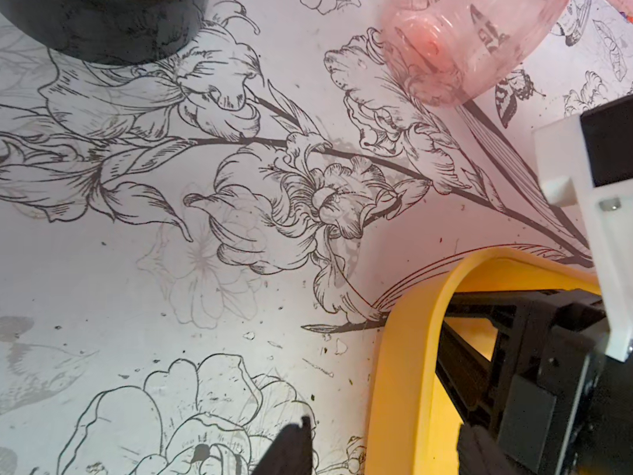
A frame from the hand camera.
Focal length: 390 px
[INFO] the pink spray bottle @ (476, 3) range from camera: 18.8 cm
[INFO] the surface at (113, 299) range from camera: 18.2 cm
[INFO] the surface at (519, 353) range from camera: 14.7 cm
